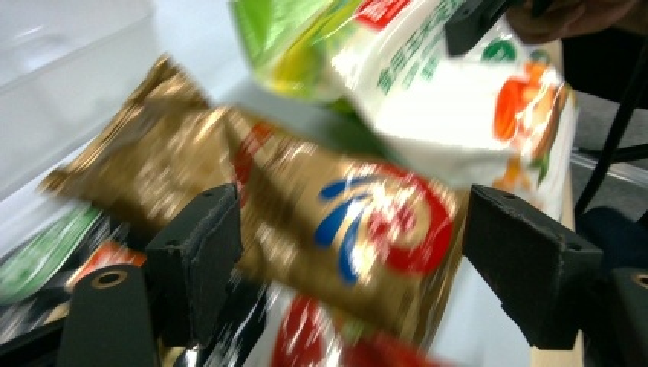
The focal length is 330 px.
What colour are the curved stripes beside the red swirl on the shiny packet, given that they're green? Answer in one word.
Blue
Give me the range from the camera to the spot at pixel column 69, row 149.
~7.5 inches
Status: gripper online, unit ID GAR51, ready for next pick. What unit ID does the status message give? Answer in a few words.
Unit ID GAR51
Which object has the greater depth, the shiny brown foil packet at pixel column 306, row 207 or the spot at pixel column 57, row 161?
The spot at pixel column 57, row 161
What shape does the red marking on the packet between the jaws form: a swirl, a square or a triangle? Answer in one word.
Swirl
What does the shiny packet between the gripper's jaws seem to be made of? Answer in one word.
Foil
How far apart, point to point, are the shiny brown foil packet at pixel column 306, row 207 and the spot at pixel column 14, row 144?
~5.8 inches
